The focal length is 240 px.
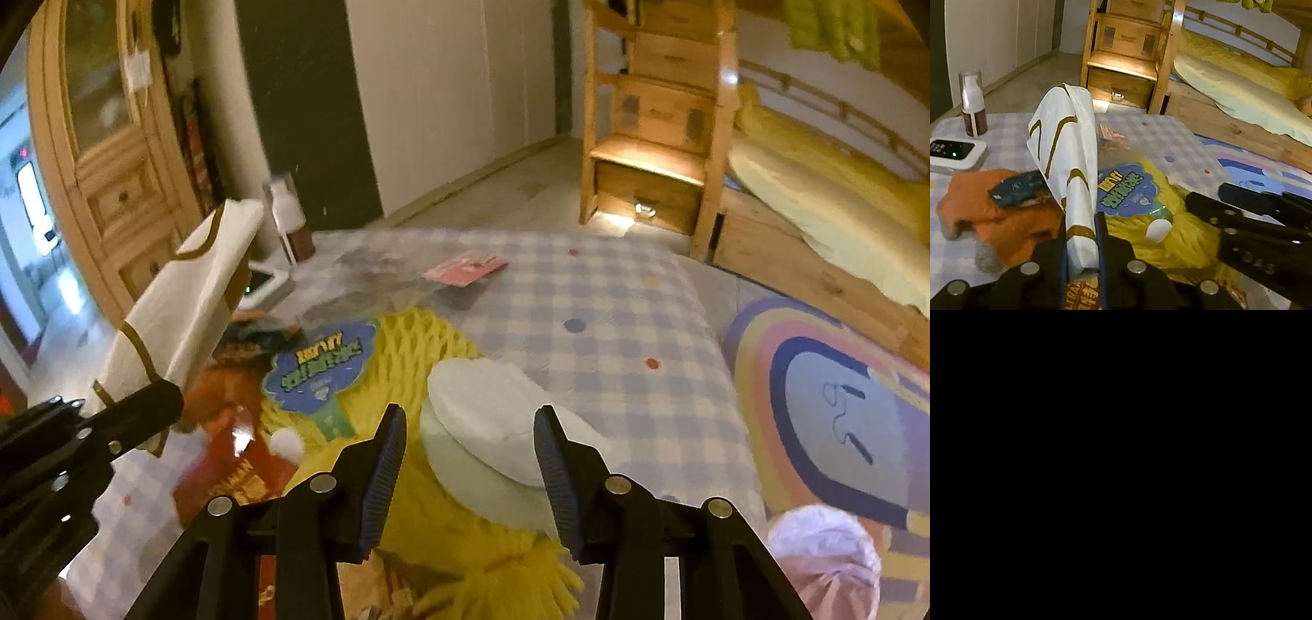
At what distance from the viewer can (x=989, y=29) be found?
1101mm

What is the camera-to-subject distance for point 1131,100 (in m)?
1.463

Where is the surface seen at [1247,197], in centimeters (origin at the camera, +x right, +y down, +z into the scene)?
(11.4, 3.5, 18.6)

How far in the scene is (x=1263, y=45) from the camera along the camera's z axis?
2193 mm

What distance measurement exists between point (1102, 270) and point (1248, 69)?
8.105 ft

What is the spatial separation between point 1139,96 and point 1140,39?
0.400m

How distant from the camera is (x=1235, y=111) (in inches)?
49.27

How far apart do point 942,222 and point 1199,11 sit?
2743mm

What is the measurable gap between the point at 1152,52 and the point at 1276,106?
0.914 metres

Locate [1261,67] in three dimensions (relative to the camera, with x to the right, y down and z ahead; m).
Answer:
(1.576, -0.960, 2.129)

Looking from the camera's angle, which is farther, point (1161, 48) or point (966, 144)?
point (1161, 48)

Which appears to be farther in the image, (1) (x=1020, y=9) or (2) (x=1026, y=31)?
(2) (x=1026, y=31)

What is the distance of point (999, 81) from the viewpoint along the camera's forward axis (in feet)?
4.604

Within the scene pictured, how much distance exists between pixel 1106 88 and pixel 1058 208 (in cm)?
135.0

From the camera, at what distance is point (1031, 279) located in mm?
63

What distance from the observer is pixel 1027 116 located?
0.352m

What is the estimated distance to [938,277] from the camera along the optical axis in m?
0.126

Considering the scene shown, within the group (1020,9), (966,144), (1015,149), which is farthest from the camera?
(1020,9)

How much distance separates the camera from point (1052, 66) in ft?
6.443

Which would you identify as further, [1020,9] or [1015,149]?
[1020,9]

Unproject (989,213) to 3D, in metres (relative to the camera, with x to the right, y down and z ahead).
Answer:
(-0.096, 0.044, 0.151)

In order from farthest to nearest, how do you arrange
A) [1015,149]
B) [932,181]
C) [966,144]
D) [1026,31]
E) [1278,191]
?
[1026,31] > [1278,191] > [1015,149] > [966,144] > [932,181]

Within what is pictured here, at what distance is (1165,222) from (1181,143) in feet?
0.820
